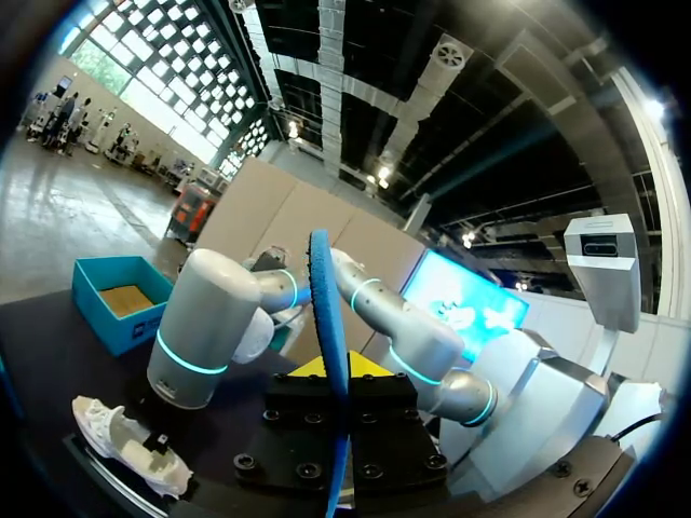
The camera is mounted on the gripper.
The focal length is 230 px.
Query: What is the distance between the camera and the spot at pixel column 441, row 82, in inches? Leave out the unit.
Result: 105.2
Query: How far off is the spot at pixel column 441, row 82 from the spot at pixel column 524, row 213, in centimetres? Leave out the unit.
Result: 408.6
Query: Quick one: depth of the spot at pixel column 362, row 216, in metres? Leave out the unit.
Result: 2.311
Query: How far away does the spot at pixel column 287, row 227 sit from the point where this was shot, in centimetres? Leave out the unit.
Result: 244.2
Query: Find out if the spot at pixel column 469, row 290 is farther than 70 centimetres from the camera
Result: yep
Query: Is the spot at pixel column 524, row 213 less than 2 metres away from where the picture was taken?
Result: nope
